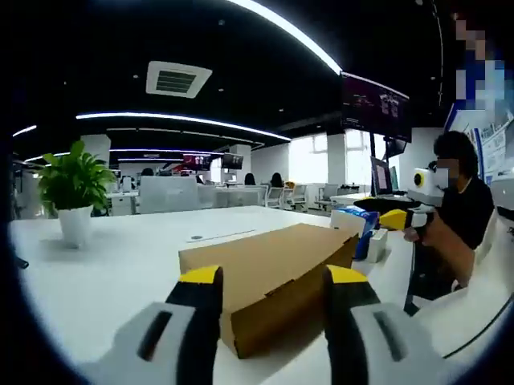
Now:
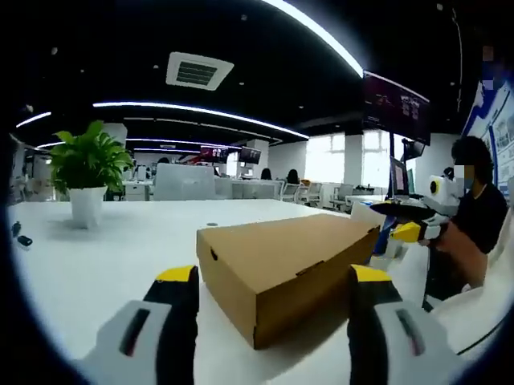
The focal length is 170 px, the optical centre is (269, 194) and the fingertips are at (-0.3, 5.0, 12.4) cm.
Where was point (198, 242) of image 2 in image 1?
[181, 263]
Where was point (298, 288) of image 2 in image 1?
[272, 303]
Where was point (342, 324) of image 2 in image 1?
[323, 328]
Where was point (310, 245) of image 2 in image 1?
[290, 257]
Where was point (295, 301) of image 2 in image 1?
[276, 312]
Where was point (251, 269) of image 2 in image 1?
[232, 287]
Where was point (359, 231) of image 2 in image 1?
[337, 241]
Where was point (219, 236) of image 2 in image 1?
[199, 256]
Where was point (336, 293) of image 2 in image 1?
[315, 297]
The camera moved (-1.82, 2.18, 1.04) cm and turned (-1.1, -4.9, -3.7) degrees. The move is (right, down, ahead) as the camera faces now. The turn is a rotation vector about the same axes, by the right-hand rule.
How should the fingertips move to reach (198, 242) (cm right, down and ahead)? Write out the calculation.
Same point in image 1: (181, 263)
Lens distortion: too large to triangulate
Estimated depth: about 22.2 cm
Right of the camera: about -10.1 cm
Down from the camera: about 6.9 cm
From the fingertips = (right, down, depth) - fingertips = (-10.1, 6.9, 22.2) - (-0.3, 5.0, 12.4) = (-9.8, 1.9, 9.8) cm
Between the fingers? no
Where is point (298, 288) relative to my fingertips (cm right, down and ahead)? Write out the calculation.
Same point in image 1: (272, 303)
Lens distortion: too large to triangulate
Estimated depth: about 13.3 cm
Right of the camera: about 2.6 cm
Down from the camera: about 8.4 cm
From the fingertips = (right, down, depth) - fingertips = (2.6, 8.4, 13.3) - (-0.3, 5.0, 12.4) = (2.9, 3.4, 0.9) cm
Between the fingers? no
